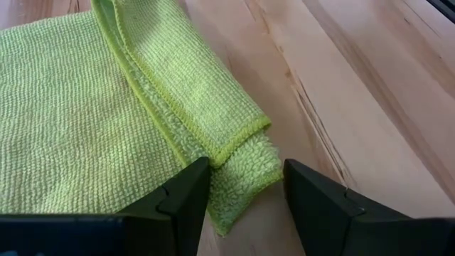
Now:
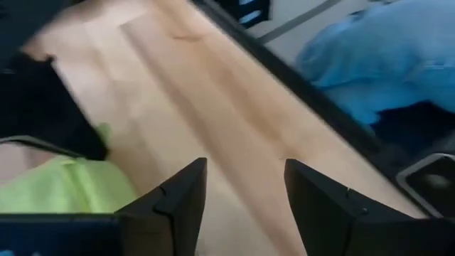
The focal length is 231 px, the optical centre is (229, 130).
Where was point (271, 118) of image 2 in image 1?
out of view
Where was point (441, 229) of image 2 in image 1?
on the gripper
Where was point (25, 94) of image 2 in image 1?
moved
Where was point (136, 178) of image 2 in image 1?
[288, 103]
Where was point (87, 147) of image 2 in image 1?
moved
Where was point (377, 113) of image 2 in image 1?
out of view
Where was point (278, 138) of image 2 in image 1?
out of view
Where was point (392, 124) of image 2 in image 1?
out of view
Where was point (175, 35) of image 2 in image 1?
out of view
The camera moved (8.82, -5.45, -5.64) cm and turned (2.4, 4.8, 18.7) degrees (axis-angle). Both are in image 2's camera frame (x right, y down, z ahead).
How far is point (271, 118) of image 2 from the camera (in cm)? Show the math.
In image 1: out of view, so can't triangulate
Depth ≈ 19.6 cm
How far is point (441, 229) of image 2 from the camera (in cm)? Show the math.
In image 1: it moves with the camera, so can't triangulate
Depth ≈ 3.8 cm
